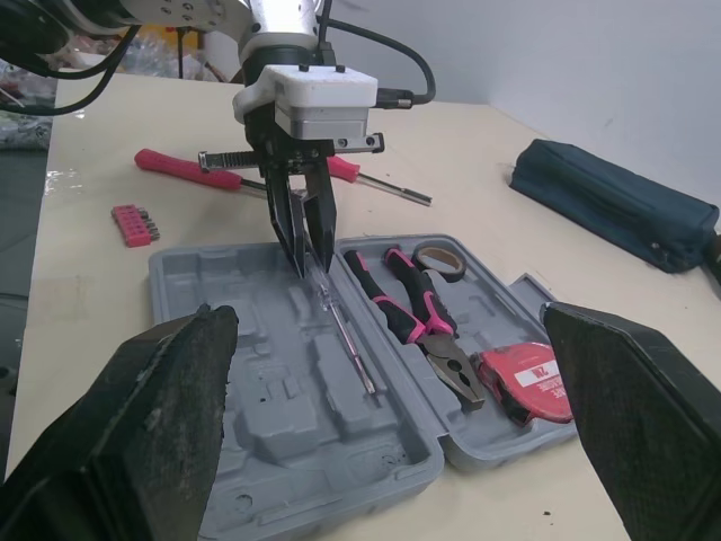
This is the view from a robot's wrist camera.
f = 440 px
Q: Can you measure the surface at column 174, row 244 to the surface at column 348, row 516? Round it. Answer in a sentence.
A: The distance separating the surface at column 174, row 244 and the surface at column 348, row 516 is roughly 24cm.
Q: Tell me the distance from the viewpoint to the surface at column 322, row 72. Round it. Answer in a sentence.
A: Looking through the camera, the surface at column 322, row 72 is about 22cm away.
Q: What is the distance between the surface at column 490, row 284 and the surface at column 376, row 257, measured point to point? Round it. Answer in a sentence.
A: The real-world distance between the surface at column 490, row 284 and the surface at column 376, row 257 is approximately 9cm.
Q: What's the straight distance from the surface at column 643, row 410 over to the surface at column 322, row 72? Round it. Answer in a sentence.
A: The direct distance between the surface at column 643, row 410 and the surface at column 322, row 72 works out to 20cm.
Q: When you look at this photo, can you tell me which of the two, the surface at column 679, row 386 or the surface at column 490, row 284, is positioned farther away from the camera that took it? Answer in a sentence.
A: Of the surface at column 679, row 386 and the surface at column 490, row 284, the one farther from the camera is the surface at column 490, row 284.
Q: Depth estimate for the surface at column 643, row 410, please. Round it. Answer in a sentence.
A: The range from the camera to the surface at column 643, row 410 is 7cm.
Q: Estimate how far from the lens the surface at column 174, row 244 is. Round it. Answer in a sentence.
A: The z-distance from the camera to the surface at column 174, row 244 is 34cm.
